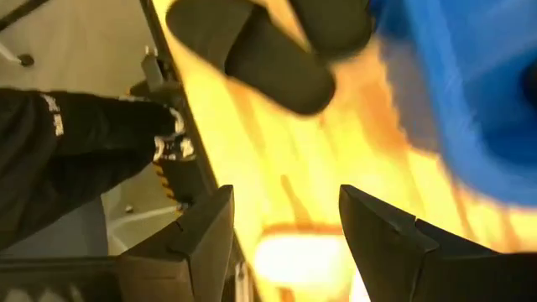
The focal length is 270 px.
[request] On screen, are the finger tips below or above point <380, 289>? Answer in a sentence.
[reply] The finger tips appear above point <380, 289> in the shot.
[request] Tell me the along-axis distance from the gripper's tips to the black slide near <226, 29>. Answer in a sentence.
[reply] Moving straight along its axis, the tool tip reaches the level of the black slide near <226, 29> after 11.2 inches.
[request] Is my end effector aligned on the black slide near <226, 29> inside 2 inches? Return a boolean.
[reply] false
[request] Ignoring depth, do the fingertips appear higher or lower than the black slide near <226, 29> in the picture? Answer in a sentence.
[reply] In the picture, the fingertips appear lower than the black slide near <226, 29>.
